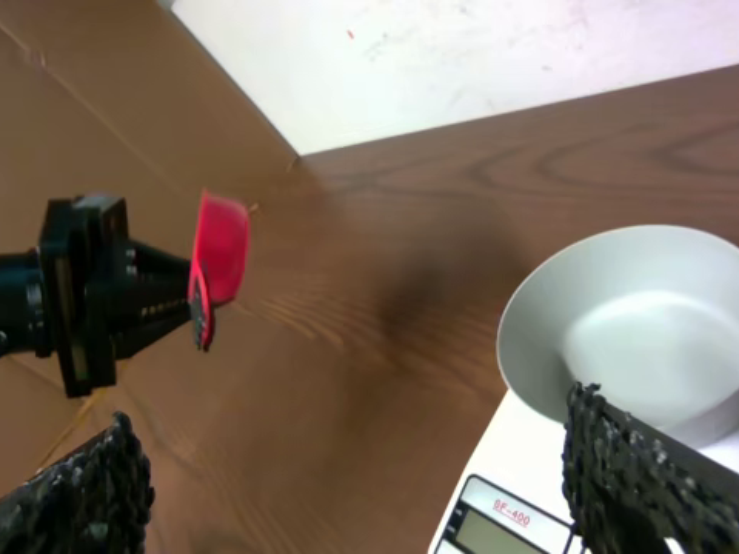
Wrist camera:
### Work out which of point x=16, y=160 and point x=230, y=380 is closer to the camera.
point x=230, y=380

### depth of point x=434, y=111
68.6 centimeters

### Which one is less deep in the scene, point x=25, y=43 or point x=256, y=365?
point x=256, y=365

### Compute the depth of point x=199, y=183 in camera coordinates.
91.5 centimeters

